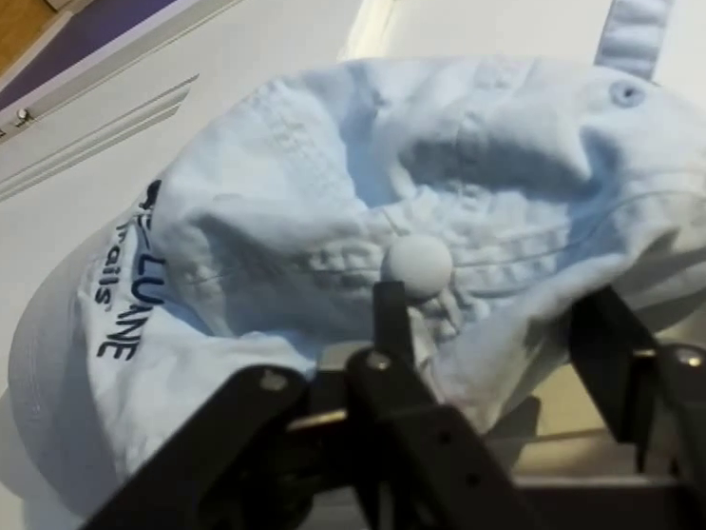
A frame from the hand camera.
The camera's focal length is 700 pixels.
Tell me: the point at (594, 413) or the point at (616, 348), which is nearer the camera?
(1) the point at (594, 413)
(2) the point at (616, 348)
(2)
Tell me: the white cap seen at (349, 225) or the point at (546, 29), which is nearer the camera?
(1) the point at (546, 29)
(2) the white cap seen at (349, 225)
(2)
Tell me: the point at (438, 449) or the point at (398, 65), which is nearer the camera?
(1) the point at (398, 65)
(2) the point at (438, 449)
(2)
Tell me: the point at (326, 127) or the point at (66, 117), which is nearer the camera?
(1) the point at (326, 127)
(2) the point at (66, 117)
(1)
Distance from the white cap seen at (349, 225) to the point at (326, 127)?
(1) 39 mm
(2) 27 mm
(1)
